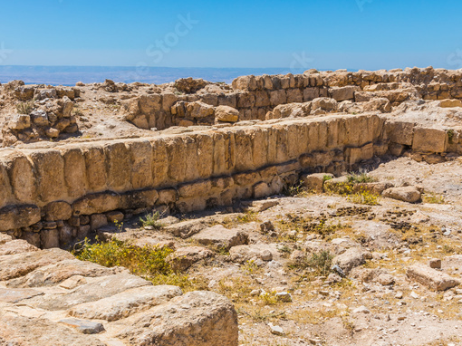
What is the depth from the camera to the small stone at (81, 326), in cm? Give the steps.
Edge pixels: (57, 321), (104, 329)
True size across the line of sight ≈ 22.8 cm
Size in the image = √((104 - 57)² + (329 - 321)²) = 48 px
Focal length ≈ 540 px
Distance = focal length · true size / size in the image = 540 · 22.8 / 48 = 256.5 cm
